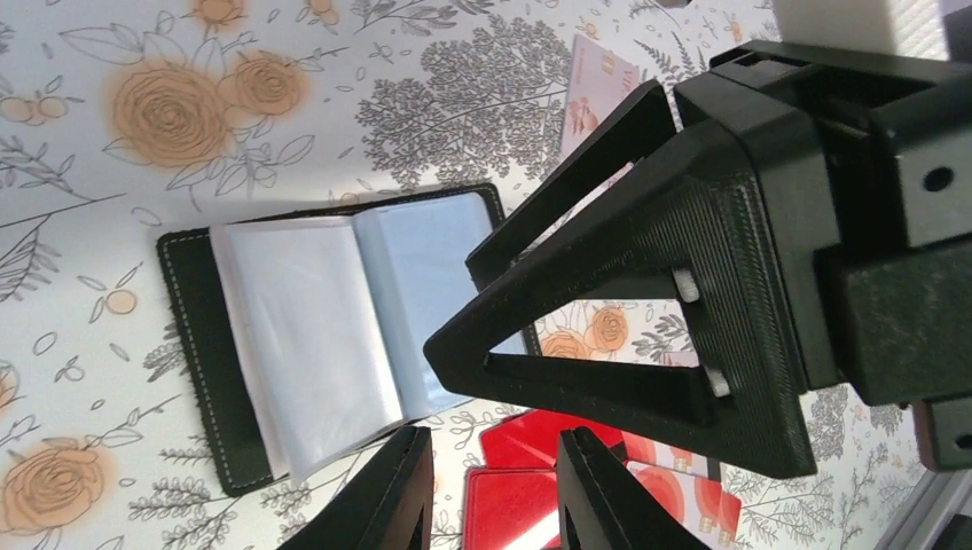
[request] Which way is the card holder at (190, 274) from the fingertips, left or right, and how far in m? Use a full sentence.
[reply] Taken left-right from the claw, the card holder is located 0.120 meters to the left.
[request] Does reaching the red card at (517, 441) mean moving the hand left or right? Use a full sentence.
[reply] For alignment with the red card at (517, 441), the direction of travel is right.
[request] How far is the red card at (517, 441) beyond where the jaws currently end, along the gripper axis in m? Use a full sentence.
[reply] The forward distance from the fingertips along the gripper's axis to the red card at (517, 441) is 0.123 meters.
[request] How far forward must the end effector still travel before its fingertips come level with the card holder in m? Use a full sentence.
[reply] Counting only the direction the gripper points, the card holder is ahead of the jaw tips by 0.101 meters.
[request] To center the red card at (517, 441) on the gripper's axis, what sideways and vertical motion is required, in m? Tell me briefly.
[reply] Shift 0.012 meters to the right and 0.115 meters down.
